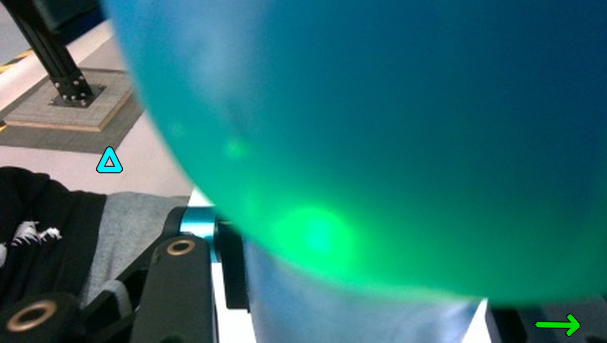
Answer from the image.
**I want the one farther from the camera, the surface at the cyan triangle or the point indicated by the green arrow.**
surface at the cyan triangle

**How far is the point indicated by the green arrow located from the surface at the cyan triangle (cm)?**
144.9

